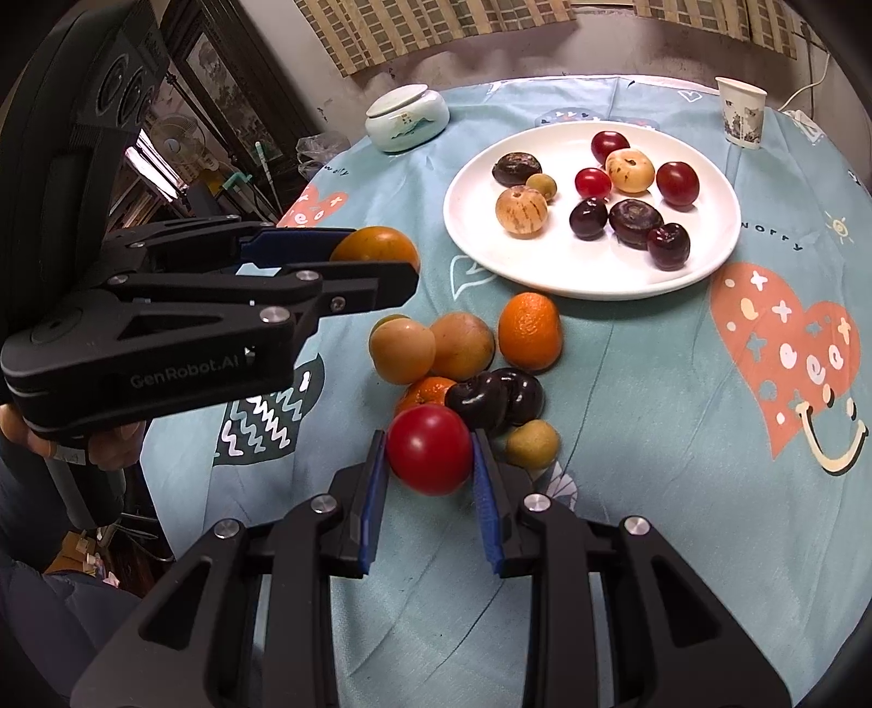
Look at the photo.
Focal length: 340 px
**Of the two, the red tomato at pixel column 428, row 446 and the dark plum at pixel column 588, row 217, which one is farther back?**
dark plum

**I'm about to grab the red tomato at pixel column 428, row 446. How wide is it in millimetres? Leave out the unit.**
28

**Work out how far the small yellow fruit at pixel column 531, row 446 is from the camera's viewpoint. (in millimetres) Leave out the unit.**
159

